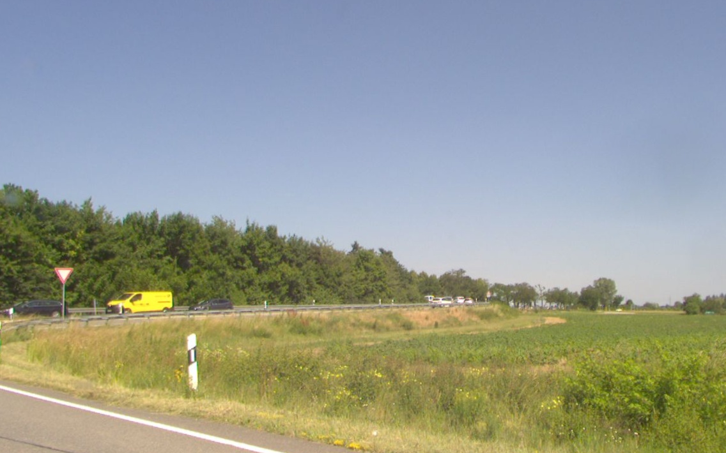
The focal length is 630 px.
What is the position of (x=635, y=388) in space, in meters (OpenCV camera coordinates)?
(3.68, 2.09, 8.09)

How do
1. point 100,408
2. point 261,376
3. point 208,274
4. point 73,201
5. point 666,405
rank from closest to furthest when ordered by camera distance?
1. point 666,405
2. point 100,408
3. point 261,376
4. point 73,201
5. point 208,274

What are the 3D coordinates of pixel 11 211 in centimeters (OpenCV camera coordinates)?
(-2895, -107, 5411)

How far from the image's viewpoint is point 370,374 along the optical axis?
11257 mm

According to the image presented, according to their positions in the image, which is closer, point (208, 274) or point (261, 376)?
point (261, 376)

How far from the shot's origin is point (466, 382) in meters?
10.2

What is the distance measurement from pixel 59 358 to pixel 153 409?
34.3 feet

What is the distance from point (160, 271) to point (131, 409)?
181ft

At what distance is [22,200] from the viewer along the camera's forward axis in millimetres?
54427

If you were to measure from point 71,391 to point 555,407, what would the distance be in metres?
8.04

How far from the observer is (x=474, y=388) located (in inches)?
408

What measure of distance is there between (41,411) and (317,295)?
71.2 m

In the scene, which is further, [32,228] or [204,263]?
[204,263]

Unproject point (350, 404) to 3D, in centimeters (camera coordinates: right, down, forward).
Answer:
(-21, 284, 1019)

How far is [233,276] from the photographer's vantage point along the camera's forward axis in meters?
69.4

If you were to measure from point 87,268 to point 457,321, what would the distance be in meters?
42.5

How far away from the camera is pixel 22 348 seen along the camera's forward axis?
897 inches

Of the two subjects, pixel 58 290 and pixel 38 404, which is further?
pixel 58 290

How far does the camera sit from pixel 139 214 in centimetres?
6497

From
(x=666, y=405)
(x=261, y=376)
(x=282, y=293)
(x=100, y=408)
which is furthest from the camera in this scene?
(x=282, y=293)

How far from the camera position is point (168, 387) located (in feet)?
40.5

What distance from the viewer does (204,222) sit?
267 ft

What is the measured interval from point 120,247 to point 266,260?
688 inches
